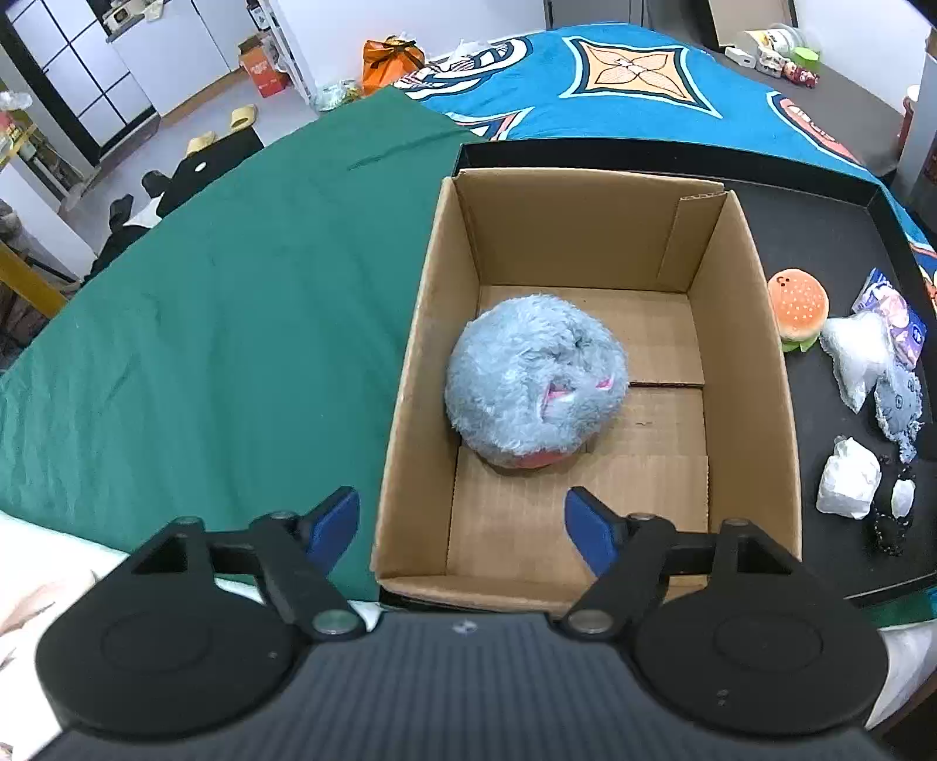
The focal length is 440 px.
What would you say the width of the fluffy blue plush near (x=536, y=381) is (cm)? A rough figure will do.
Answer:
8 centimetres.
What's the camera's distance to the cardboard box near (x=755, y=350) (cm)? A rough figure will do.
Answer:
16 centimetres.
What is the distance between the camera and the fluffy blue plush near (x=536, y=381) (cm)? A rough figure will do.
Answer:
17 centimetres.
